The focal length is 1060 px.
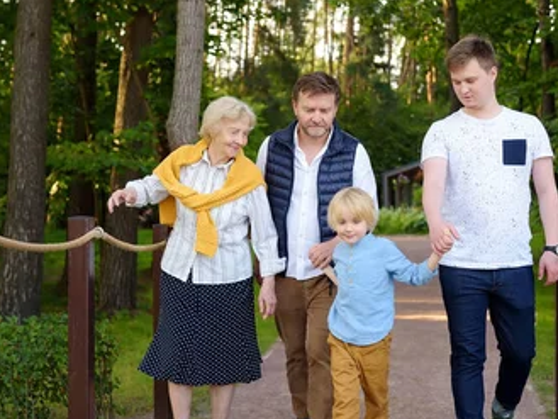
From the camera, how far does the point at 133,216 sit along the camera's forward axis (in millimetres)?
13548

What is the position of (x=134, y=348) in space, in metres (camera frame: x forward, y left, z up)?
(11.64, 1.57, -1.52)

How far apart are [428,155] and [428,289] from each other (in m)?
16.3

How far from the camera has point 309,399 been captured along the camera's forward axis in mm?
5121

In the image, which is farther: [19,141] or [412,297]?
[412,297]

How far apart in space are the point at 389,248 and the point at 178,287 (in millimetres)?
1081

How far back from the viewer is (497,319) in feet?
16.0

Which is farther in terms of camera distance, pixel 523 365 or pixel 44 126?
pixel 44 126

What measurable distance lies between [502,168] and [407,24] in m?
19.7

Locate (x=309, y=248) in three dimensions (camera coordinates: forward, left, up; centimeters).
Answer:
(506, -15, -19)

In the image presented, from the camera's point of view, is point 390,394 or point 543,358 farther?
point 543,358

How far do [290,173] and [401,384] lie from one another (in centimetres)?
483

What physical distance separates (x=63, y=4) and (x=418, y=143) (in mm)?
37912

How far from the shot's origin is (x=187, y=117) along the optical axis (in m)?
7.81

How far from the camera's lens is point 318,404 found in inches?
198

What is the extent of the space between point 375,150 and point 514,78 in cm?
2778

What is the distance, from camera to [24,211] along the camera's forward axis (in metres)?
10.8

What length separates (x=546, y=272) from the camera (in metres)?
4.71

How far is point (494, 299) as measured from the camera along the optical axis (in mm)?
4811

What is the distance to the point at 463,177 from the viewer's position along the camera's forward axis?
4.75 metres

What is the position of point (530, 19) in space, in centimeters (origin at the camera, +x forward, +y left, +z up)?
(1931, -460, 348)

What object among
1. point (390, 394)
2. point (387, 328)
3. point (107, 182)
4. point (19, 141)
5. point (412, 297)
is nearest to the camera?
point (387, 328)

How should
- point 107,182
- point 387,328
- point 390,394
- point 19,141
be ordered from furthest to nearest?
point 107,182, point 19,141, point 390,394, point 387,328
